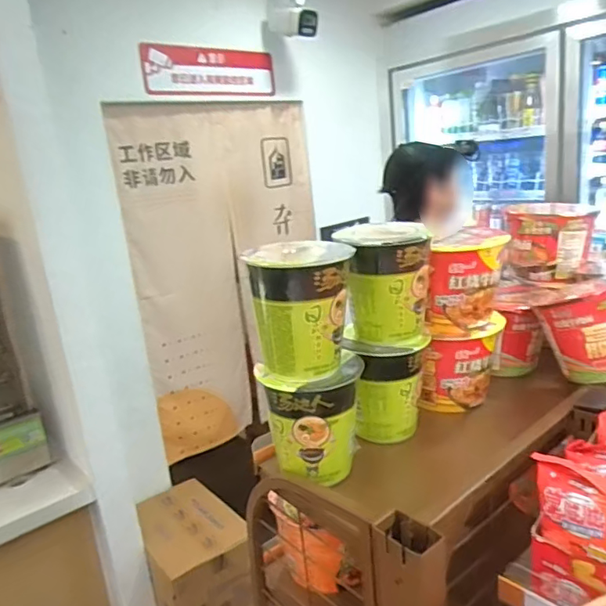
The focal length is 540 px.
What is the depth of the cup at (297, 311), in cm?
54.9
